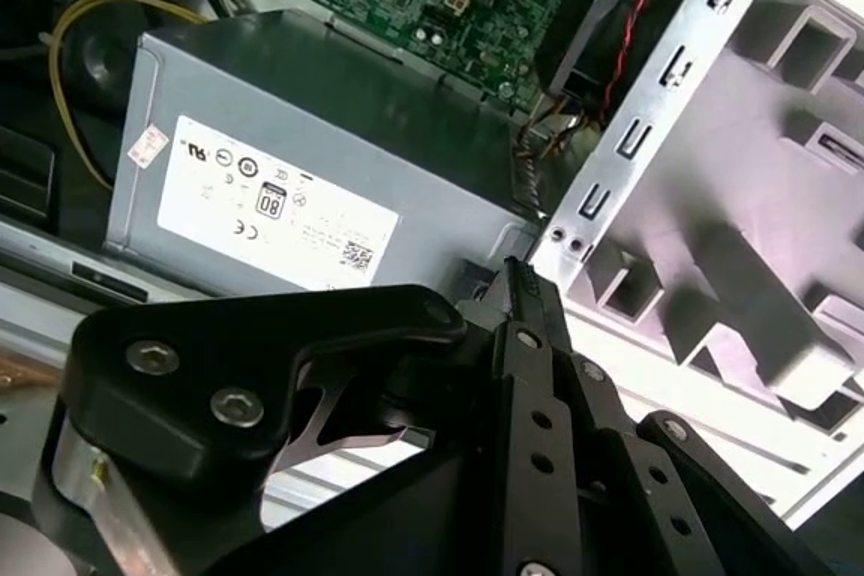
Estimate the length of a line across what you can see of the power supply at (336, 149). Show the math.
Actual size ~ 16.0 cm
Opposite edges: (124, 158), (509, 142)
Size in pixels = sqrt((509 - 124)**2 + (158 - 142)**2) = 385 px
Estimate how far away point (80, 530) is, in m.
0.084
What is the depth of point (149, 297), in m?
0.217
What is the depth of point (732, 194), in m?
0.350
